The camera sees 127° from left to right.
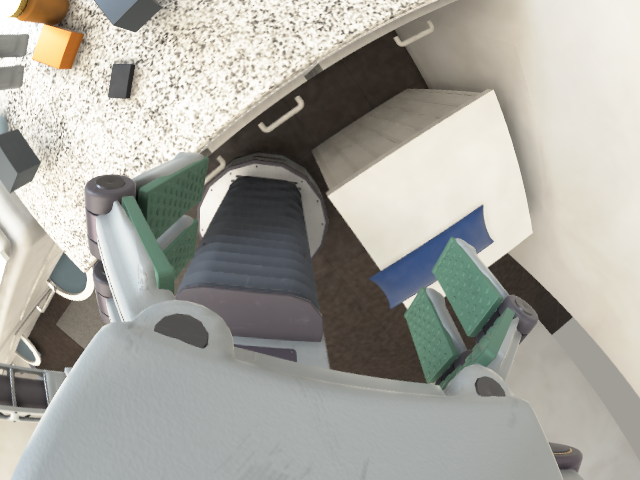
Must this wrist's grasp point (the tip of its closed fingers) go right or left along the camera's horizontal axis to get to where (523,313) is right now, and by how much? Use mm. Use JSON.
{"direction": "right", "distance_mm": 69}

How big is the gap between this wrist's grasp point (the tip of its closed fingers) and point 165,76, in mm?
442

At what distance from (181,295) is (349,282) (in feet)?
4.50

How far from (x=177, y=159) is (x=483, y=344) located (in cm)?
11.7

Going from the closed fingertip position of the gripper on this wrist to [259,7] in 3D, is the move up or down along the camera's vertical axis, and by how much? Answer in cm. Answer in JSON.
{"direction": "up", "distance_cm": 36.5}

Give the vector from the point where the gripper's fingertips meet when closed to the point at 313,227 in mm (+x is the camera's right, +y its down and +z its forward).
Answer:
(-28, -58, 1147)

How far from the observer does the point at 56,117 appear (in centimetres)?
35.5

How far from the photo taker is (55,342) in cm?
181.2

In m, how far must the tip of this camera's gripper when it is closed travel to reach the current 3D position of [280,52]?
0.40

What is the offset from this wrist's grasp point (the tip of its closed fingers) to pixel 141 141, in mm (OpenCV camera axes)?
(-311, -175, 287)

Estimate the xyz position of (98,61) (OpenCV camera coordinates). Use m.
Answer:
(-0.387, -0.312, 0.329)

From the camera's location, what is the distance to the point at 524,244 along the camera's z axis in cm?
126.0

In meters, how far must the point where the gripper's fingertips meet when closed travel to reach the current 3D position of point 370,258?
1.61

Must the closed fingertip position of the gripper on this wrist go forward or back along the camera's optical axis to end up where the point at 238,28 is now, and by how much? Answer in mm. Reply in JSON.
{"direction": "forward", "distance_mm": 225}

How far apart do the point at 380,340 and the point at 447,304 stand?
0.58 meters

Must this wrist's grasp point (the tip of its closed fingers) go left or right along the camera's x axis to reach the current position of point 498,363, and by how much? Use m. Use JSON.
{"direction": "right", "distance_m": 0.045}

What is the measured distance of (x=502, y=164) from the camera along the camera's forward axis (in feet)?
2.57

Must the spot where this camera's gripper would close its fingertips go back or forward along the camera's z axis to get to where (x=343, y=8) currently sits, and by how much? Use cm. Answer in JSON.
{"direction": "forward", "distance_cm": 22.6}

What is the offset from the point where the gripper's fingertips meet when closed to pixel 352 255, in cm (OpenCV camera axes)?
(19.1, 8.8, 155.3)

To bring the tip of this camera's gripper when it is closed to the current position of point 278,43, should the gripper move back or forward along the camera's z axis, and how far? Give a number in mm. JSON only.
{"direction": "forward", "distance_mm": 246}
